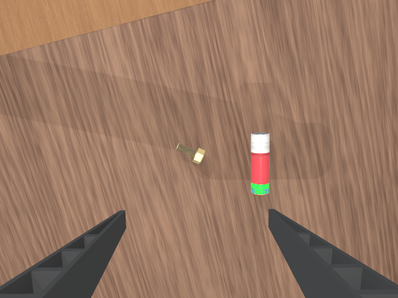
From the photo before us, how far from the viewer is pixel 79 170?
0.31 meters

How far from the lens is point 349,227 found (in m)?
0.32

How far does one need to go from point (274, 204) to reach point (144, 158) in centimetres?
16.8

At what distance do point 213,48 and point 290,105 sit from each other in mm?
109

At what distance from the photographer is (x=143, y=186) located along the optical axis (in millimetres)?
311

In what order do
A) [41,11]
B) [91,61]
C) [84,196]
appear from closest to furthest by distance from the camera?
[91,61]
[84,196]
[41,11]

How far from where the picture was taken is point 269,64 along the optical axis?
11.27 inches

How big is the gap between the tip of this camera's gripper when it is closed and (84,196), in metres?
0.24

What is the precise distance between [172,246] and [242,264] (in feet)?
0.30

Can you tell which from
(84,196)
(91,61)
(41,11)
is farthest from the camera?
(41,11)

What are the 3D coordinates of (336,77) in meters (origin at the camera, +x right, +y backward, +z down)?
(0.156, -0.288, -0.081)

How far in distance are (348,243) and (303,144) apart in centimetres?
14.2

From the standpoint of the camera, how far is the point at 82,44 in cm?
28.4

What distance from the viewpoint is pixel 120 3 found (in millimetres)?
963

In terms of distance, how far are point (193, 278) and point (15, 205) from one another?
9.56 inches

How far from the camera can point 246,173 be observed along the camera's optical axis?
1.009 feet

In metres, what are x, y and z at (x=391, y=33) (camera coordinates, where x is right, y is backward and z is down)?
(0.212, -0.280, -0.127)

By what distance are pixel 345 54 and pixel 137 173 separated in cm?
27.5

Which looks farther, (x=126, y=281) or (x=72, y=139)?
(x=126, y=281)

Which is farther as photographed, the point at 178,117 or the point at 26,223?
the point at 26,223

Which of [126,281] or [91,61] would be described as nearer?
[91,61]

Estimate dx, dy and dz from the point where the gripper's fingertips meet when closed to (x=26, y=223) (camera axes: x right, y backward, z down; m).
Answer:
(-0.217, -0.202, 0.062)

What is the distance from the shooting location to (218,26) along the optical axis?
0.28m

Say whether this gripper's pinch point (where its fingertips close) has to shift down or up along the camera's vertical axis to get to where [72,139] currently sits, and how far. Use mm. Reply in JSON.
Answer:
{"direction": "up", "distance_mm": 43}

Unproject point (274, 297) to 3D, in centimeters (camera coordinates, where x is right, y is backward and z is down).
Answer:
(9.9, -33.5, 19.7)

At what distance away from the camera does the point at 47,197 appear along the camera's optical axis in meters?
0.31
